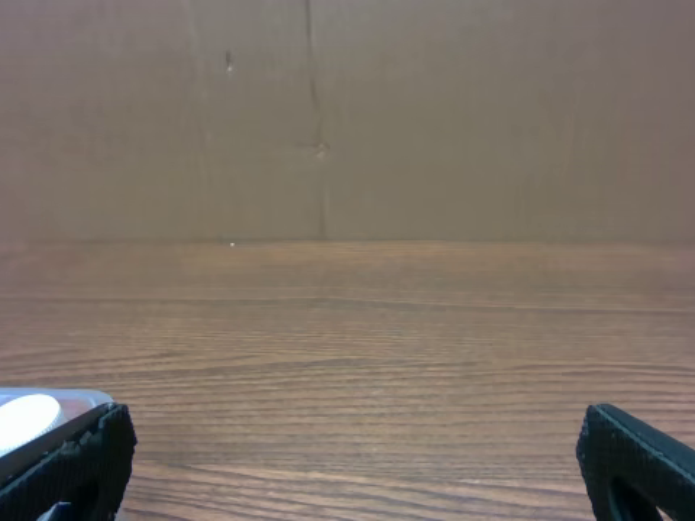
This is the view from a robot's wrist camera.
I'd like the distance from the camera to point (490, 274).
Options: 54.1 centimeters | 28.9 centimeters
54.1 centimeters
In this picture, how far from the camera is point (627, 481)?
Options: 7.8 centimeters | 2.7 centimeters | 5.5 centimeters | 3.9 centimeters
7.8 centimeters
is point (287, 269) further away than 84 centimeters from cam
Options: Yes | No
No
